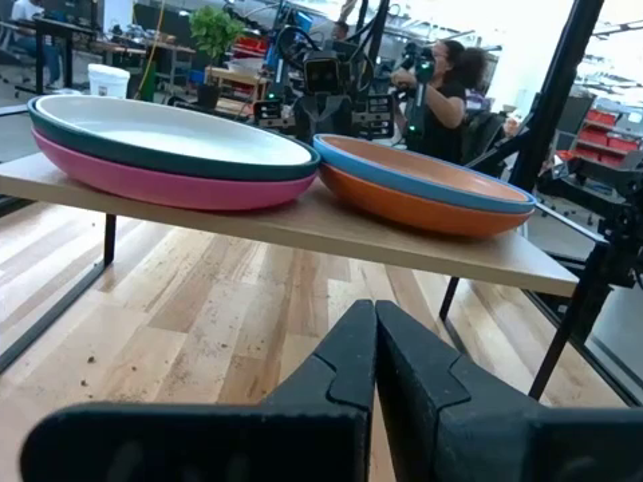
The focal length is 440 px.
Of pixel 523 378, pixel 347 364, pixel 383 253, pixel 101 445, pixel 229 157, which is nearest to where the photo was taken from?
pixel 101 445

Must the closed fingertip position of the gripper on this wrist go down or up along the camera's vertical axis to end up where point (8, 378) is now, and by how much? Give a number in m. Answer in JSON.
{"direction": "down", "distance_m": 0.077}

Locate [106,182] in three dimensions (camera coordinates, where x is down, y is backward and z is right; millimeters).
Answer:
(-33, -250, -122)

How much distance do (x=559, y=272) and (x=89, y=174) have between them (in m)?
0.325

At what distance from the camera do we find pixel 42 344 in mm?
348

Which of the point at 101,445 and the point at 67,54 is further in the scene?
the point at 67,54

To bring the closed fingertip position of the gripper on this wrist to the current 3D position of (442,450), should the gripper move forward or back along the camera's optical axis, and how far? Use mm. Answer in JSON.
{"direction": "back", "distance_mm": 50}

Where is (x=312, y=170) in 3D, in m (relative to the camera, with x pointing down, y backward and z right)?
(-0.049, -0.306, -0.006)

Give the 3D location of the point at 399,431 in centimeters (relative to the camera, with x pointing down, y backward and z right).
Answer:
(3.5, -7.9, 1.4)

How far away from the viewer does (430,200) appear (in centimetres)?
29.4

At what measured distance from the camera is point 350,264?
633mm

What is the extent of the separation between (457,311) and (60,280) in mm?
455

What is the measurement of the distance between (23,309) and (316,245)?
28.0 centimetres

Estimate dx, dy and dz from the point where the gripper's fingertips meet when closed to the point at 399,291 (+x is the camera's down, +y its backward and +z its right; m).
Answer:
(0.048, -0.471, 0.091)

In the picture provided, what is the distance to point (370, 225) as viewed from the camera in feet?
1.057

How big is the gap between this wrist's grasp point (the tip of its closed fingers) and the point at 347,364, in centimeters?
4.0

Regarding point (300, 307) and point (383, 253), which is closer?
point (383, 253)

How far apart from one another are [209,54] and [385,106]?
160.3cm

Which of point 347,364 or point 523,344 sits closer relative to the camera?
point 347,364

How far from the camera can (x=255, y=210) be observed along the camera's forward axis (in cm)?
29.6

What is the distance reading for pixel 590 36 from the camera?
646 mm

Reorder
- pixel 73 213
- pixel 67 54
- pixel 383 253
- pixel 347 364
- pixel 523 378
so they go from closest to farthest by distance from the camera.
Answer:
1. pixel 347 364
2. pixel 383 253
3. pixel 523 378
4. pixel 73 213
5. pixel 67 54

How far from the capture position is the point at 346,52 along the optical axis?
57.6 centimetres

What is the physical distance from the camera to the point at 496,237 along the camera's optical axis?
0.361 m

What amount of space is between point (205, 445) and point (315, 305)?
0.463 metres

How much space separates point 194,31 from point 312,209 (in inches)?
73.20

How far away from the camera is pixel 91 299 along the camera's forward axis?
42.0cm
